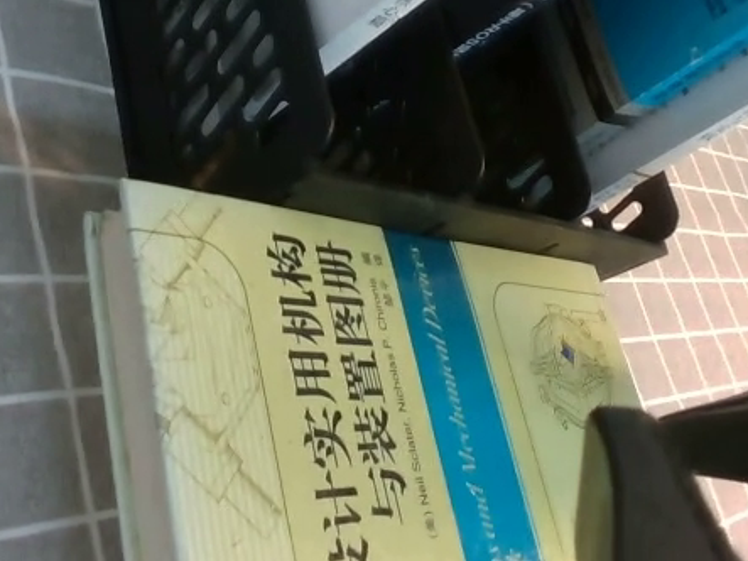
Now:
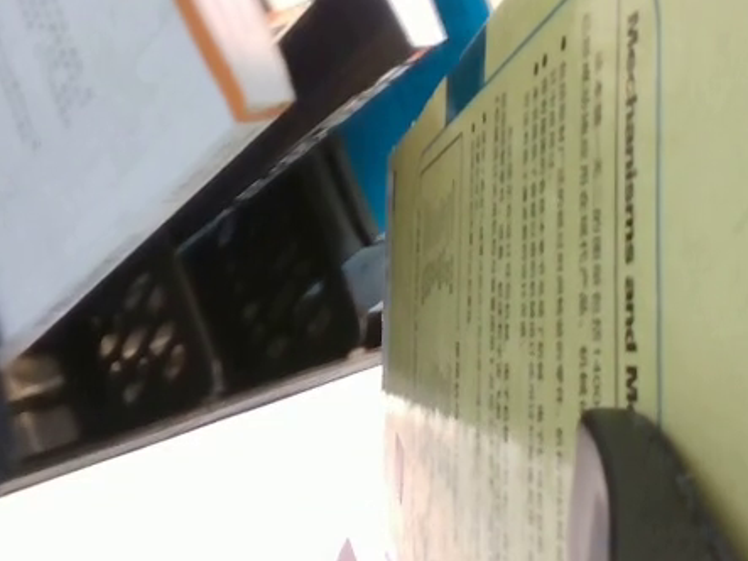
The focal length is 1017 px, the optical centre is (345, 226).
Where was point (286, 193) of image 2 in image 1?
[518, 65]
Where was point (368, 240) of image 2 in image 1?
[608, 112]
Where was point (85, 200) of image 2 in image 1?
out of view
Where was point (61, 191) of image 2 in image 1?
out of view
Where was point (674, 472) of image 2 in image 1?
on the gripper
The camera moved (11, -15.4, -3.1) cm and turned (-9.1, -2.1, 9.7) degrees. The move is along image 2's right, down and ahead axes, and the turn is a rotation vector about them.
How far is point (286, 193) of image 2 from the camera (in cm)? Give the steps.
In image 1: (518, 65)
Lens distortion: small
With the camera's turn undone = (518, 65) rotated by (9.1, 2.1, -9.7) degrees = (519, -139)
Parallax in y = -139 − 193 = -332 px
Pixels from centre = -139 − 226 = -365 px
Depth = (focal length × move down − pixels from centre × move ahead) / parallax = (1017 × (-15.4) − (-365) × (-3.1)) / (-332) = (-15661.8 − 1131.5) / (-332) = -16793.3 / (-332) = 50.6 cm
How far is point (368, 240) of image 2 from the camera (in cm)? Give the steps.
In image 1: (608, 112)
Lens distortion: small
With the camera's turn undone = (608, 112) rotated by (9.1, 2.1, -9.7) degrees = (620, -106)
Parallax in y = -106 − 240 = -346 px
Pixels from centre = -106 − 226 = -332 px
Depth = (focal length × move down − pixels from centre × move ahead) / parallax = (1017 × (-15.4) − (-332) × (-3.1)) / (-346) = (-15661.8 − 1029.2) / (-346) = -16691 / (-346) = 48.2 cm
